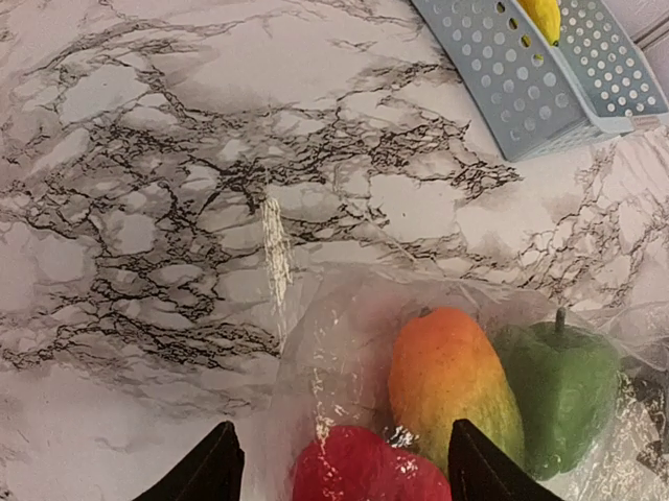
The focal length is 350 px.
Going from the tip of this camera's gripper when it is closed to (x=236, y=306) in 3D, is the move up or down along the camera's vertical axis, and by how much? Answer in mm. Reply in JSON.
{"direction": "up", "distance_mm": 29}

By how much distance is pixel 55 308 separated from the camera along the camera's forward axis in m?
0.137

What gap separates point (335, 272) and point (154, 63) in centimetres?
17.2

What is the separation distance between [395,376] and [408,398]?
1.4 cm

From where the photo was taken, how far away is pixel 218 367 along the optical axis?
0.156 m

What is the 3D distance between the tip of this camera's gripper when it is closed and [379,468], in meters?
0.039

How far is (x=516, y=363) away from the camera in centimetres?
16.6

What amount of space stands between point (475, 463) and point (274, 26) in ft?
0.855

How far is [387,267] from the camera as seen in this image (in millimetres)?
190

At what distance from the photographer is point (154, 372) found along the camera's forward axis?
147mm

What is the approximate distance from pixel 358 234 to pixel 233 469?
133mm

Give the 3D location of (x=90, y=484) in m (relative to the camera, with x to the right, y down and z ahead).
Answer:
(-0.129, 0.117, 0.123)

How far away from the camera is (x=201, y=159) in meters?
0.174

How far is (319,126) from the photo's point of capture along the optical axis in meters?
0.197

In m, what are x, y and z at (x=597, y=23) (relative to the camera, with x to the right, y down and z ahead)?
(0.269, -0.246, 0.245)

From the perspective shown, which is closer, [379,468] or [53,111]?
[379,468]

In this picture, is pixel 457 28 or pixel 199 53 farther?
pixel 457 28

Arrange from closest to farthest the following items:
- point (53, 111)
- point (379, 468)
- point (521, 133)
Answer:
1. point (379, 468)
2. point (53, 111)
3. point (521, 133)

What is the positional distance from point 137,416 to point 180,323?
2.09 inches

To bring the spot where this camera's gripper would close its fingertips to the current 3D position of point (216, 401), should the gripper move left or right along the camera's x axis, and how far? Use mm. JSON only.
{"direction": "left", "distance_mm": 61}

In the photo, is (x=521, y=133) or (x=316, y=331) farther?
(x=521, y=133)

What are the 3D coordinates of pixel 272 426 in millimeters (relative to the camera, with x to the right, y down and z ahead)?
(-34, 83, 157)

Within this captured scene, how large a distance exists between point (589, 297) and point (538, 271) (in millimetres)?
65

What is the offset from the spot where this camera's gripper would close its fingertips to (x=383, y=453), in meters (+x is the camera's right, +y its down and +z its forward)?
(0.015, 0.023, 0.029)

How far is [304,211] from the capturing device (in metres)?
0.184

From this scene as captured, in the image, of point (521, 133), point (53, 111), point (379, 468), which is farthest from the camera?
point (521, 133)

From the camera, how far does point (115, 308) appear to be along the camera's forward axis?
0.484ft
